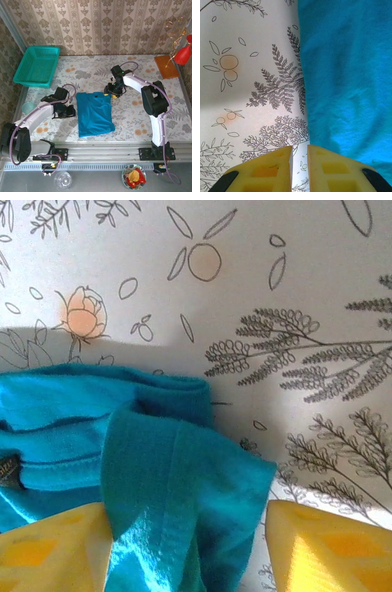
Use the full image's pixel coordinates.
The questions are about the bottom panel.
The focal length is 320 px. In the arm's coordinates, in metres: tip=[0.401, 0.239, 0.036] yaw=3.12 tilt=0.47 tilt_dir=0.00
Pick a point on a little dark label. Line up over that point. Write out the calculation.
Little dark label: pixel (4, 470)
Where the gripper would land: (189, 517)
Error right in the picture ≈ -0.084 m
Error up in the picture ≈ -0.010 m, after correcting for the viewing angle (in raw pixels, the point is above the landing spot)
Picture right, in the arm's axes = (cos(yaw), sin(yaw)) = (cos(3.12), sin(3.12)) = (-1.000, 0.022)
Picture up, in the arm's axes = (-sin(yaw), cos(yaw)) = (-0.022, -1.000)
Move = error right · picture right + error up · picture up = -0.084 · (-1.000, 0.022) + (-0.010) · (-0.022, -1.000) = (0.084, 0.008) m
Target = tip + move = (0.401, 0.239) + (0.084, 0.008) = (0.485, 0.247) m
Distance to move = √(0.084² + 0.008²) = 0.084 m
Lined up to begin with (within 0.02 m)? 0.084 ≥ 0.02, so no
